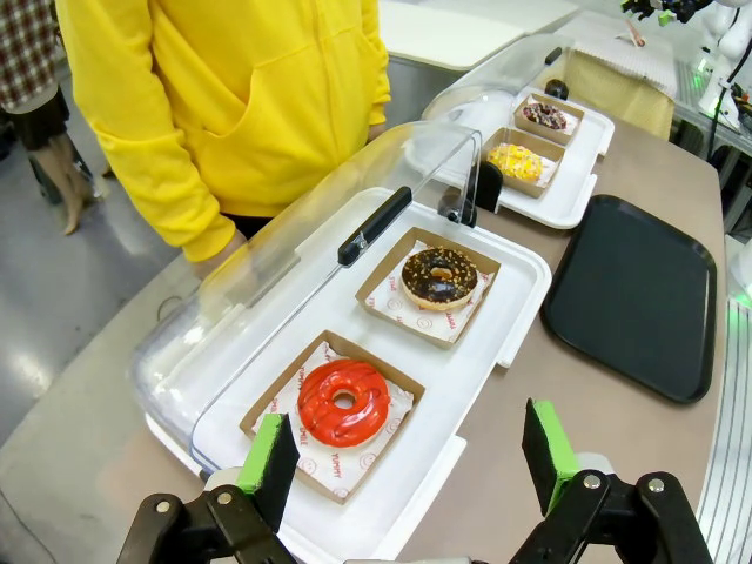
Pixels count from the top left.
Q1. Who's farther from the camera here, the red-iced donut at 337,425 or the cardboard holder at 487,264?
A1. cardboard holder

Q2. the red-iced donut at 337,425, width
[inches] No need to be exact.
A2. 3

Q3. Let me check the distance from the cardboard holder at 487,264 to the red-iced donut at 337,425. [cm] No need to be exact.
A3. 29

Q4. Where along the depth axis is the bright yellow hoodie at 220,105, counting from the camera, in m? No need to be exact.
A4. 0.47

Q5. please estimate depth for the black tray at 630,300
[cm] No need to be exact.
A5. 53

